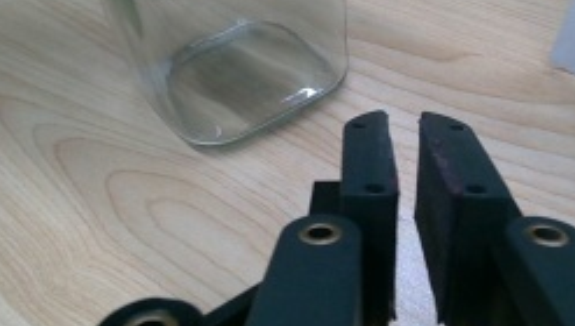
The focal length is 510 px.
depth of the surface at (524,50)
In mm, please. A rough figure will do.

203

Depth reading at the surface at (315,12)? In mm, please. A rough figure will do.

163

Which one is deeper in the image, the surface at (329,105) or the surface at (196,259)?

surface at (329,105)

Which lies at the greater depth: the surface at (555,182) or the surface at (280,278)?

surface at (555,182)

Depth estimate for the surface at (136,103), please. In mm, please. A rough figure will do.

210

